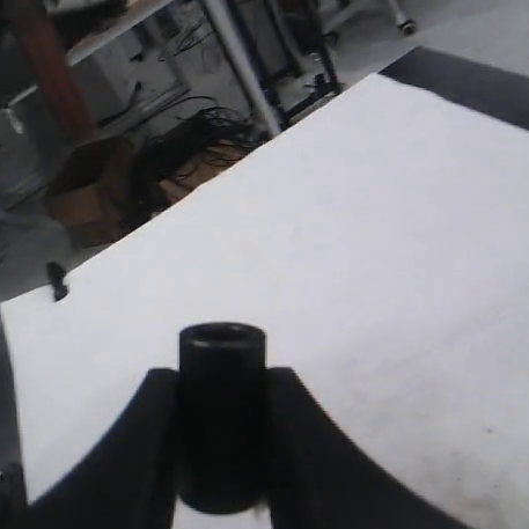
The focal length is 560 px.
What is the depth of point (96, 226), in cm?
215.3
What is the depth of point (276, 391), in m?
0.103
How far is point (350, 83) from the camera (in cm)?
223.8
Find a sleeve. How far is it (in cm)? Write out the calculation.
Pixel: (221, 410)
Edges: (223, 322), (223, 514)
Span in pixels = 514 - 322 = 192 px
Real span ~ 3.5 cm
Distance from the camera = focal length * real span / span in pixels = 560 * 3.5 / 192 = 10.2 cm
